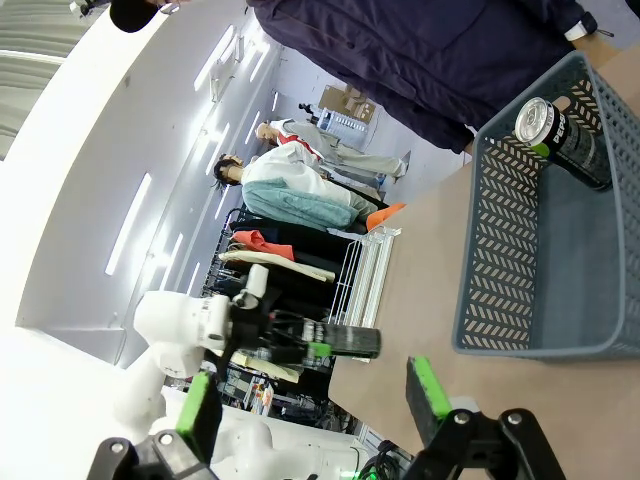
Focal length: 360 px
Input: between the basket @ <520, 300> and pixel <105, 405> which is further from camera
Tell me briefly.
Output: Ranking the basket @ <520, 300> and pixel <105, 405> by depth, the farther comes out as pixel <105, 405>.
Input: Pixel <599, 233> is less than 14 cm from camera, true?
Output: No.
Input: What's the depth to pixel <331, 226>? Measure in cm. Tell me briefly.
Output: The estimated depth of pixel <331, 226> from the camera is 227.4 cm.
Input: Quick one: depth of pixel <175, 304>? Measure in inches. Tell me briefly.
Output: The camera is separated from pixel <175, 304> by 23.5 in.
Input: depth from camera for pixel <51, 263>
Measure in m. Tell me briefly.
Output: The distance from the camera to pixel <51, 263> is 2.057 m.
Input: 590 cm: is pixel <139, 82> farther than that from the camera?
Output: No.
